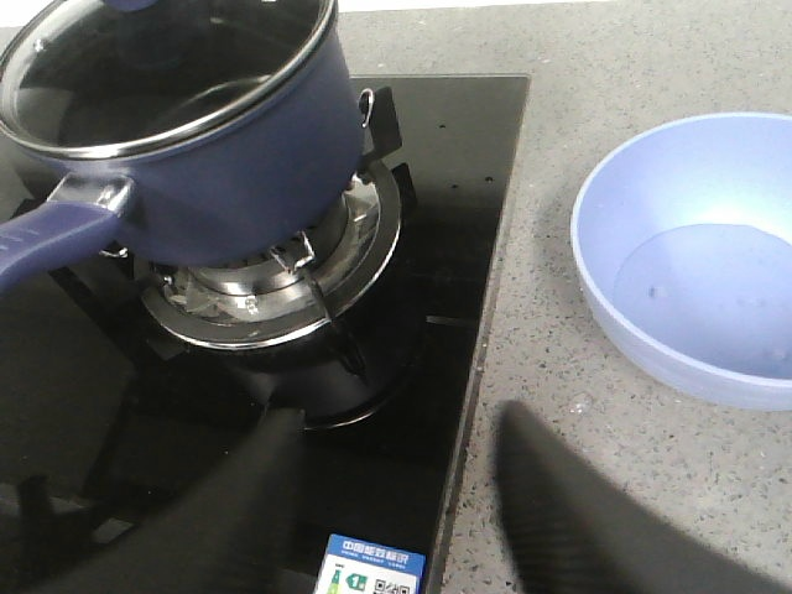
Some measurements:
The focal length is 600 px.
Distance the end effector must still advance to draw level with the light-blue bowl @ (693, 254) in meters?
0.213
Does reaching the light-blue bowl @ (693, 254) mean moving the hand left or right?
right
